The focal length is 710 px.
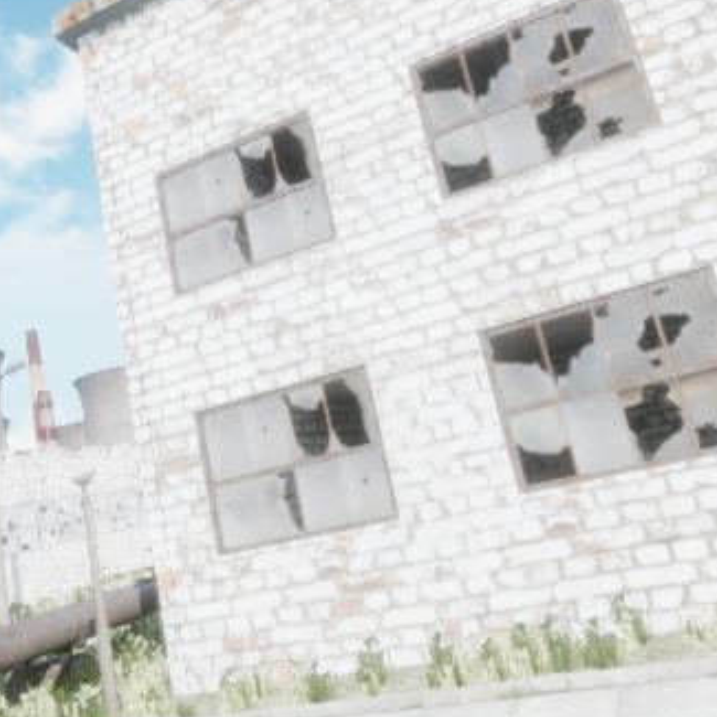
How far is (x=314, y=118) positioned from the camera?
34.1 ft

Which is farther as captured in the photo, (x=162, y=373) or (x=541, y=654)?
(x=162, y=373)

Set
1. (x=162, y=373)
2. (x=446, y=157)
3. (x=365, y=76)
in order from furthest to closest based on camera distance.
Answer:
(x=446, y=157)
(x=162, y=373)
(x=365, y=76)

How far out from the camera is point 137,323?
1132 cm

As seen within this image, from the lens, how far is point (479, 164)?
18982mm

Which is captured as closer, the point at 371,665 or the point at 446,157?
the point at 371,665

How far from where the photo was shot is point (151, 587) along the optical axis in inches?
589

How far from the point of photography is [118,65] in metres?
11.9

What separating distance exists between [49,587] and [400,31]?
36.5 metres

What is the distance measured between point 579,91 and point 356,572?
562 inches

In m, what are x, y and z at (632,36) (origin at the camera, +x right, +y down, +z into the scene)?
(3.50, -4.14, 8.78)

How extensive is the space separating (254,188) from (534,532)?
11.2m

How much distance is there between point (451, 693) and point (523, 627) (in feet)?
3.81

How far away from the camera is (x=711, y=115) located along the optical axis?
8336 mm

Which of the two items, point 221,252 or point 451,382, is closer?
point 451,382

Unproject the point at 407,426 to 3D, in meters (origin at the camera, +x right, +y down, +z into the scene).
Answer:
(0.65, 0.89, 9.49)

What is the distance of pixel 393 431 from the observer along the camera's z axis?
9559mm

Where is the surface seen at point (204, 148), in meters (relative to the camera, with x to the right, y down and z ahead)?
(-2.47, -3.37, 11.11)

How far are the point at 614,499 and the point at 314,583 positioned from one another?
4.13 meters

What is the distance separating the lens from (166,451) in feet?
35.8

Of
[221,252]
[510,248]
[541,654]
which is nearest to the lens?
[541,654]

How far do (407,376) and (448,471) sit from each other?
4.46 feet

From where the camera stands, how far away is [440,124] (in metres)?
19.2
